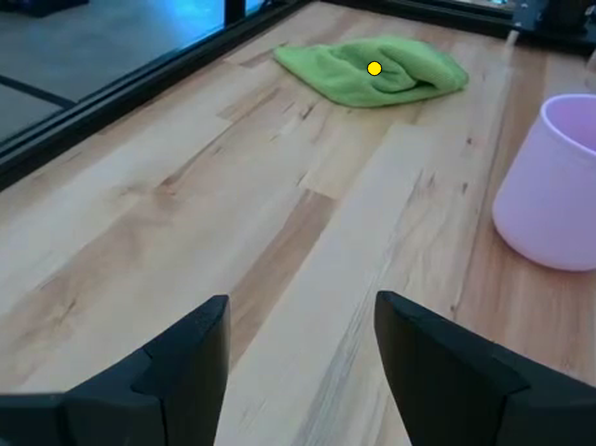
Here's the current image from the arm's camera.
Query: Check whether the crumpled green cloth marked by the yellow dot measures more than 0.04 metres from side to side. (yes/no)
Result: yes
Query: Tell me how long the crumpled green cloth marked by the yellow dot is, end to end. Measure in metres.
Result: 0.176 metres
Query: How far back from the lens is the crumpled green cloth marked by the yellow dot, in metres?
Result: 0.426 metres
